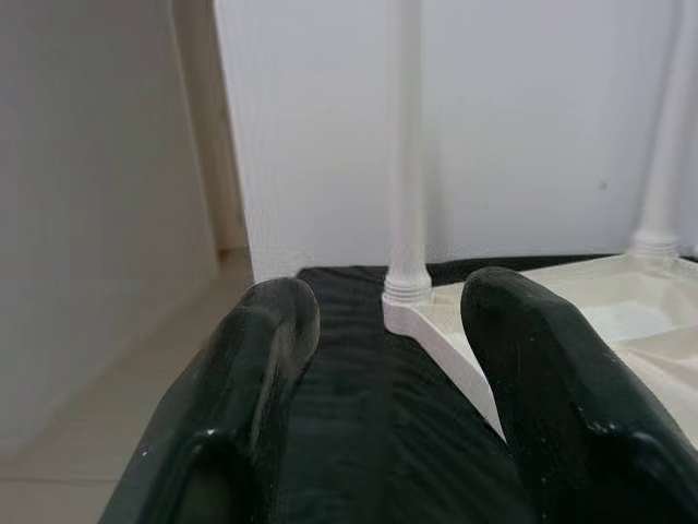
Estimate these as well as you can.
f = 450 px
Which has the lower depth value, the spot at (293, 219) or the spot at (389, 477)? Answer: The spot at (389, 477).
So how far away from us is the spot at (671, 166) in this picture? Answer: 52.8 centimetres.
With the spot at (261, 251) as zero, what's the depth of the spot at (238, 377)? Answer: -63.3 centimetres.
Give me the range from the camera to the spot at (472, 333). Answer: 9.9 centimetres.
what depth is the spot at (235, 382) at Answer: 6.2 centimetres.
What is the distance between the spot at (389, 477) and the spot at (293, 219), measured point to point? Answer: 45.1 centimetres.
